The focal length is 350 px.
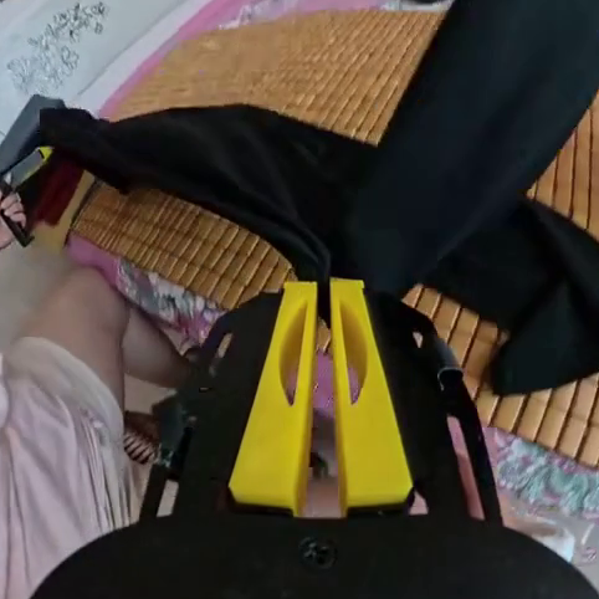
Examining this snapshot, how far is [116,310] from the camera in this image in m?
0.639

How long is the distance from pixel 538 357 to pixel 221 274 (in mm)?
420

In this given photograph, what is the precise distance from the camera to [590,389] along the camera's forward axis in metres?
0.270

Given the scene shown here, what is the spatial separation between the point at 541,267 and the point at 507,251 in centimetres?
4.4

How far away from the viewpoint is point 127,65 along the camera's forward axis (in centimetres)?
102.2

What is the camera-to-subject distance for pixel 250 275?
18.94 inches

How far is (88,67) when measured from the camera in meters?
0.925

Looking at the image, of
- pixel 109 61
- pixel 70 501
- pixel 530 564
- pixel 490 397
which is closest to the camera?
pixel 530 564

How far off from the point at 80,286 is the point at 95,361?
0.184 meters

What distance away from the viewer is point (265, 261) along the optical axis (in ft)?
1.583

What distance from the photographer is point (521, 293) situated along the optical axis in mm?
333

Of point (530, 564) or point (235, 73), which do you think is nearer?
point (530, 564)

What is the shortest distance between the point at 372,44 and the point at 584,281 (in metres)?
0.658

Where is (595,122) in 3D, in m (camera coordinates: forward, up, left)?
(0.369, 0.268, -0.455)

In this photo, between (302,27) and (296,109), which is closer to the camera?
(296,109)

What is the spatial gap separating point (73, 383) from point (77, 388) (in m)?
0.010

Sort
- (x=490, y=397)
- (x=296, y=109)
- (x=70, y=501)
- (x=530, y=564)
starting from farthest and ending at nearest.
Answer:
(x=296, y=109) → (x=490, y=397) → (x=70, y=501) → (x=530, y=564)

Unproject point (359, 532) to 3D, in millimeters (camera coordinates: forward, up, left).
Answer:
(48, -37, -9)

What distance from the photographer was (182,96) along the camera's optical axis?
2.696 feet

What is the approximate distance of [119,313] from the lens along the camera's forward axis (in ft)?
2.126

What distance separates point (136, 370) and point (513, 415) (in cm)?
75.4

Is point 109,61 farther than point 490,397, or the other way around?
point 109,61

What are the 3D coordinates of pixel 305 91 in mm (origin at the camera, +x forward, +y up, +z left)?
(629, 420, -7)
